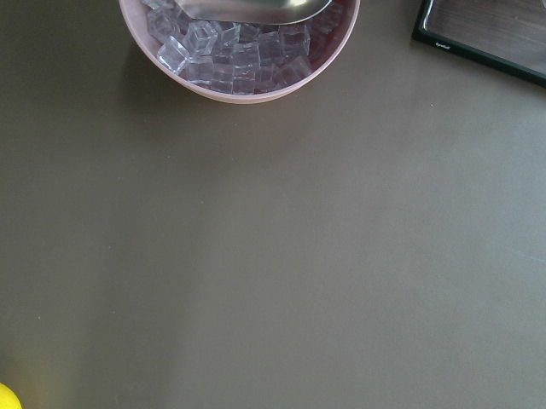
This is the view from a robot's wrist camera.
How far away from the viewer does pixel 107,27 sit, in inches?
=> 16 in, roughly.
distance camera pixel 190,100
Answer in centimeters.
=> Roughly 40 cm.
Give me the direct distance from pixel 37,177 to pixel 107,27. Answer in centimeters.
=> My estimate is 17 cm.
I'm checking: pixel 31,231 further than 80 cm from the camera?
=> no
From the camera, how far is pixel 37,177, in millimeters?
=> 388 mm from the camera.
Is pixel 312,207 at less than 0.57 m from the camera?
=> yes
